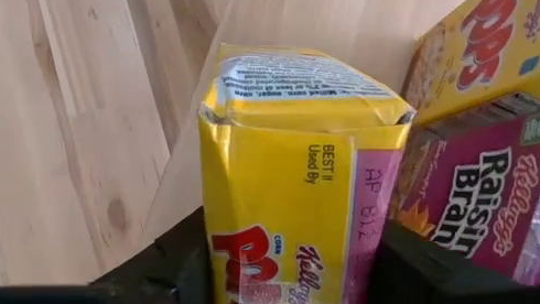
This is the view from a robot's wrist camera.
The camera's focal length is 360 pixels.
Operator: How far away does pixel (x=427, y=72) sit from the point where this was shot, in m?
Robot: roughly 0.216 m
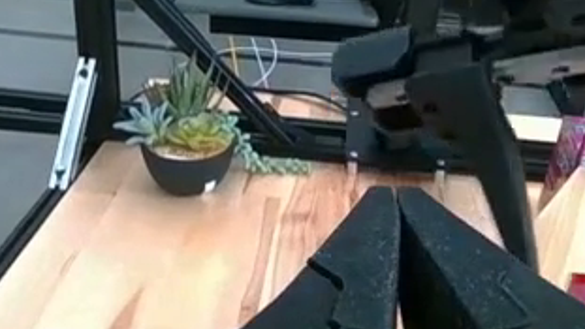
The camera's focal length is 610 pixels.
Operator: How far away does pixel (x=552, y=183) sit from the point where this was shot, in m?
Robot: roughly 0.673 m
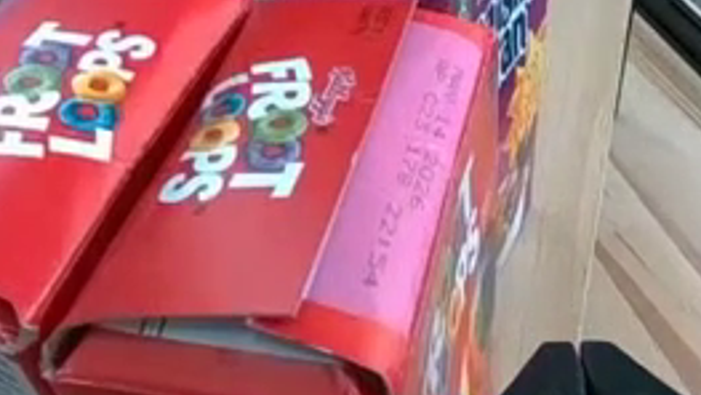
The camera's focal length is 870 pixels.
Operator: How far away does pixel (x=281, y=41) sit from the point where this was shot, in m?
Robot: roughly 0.129 m
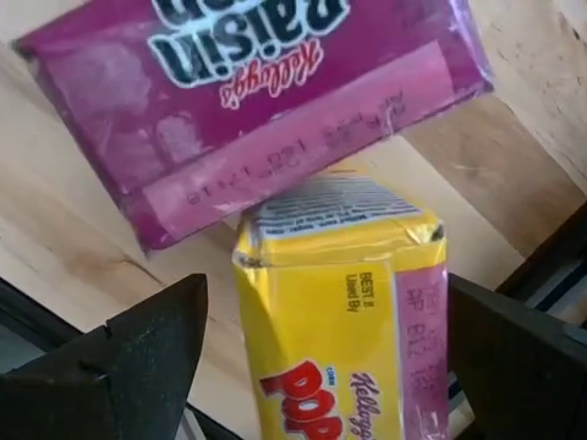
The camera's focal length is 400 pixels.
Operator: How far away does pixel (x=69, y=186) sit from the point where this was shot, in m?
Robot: roughly 0.186 m
